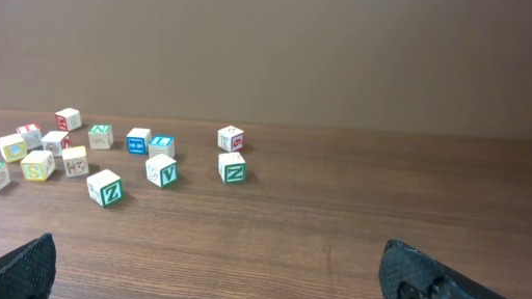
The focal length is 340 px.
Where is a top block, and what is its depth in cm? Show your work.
Pixel: (68, 117)
Endpoints: (56, 121), (80, 117)
Size in pixels = √((80 − 56)² + (121 − 117)²) = 24 px
Real size ≈ 4.2 cm
Distance = focal length × real size / size in pixels = 340 × 4.2 / 24 = 59.5 cm
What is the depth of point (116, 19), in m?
0.589
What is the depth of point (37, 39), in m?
0.625
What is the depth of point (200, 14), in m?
0.567
